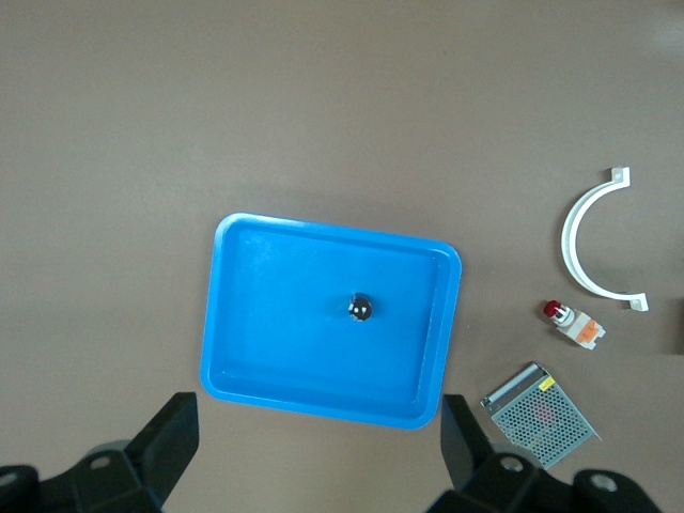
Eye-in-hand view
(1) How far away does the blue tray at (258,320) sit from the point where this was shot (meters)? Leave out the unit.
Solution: 0.595
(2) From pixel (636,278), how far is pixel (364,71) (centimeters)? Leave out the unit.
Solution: 47.7
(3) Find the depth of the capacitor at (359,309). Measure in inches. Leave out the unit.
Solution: 21.2
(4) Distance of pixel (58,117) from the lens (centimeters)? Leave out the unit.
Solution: 57.5
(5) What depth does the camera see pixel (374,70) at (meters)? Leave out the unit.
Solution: 0.561
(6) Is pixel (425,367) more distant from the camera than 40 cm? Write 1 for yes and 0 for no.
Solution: 1
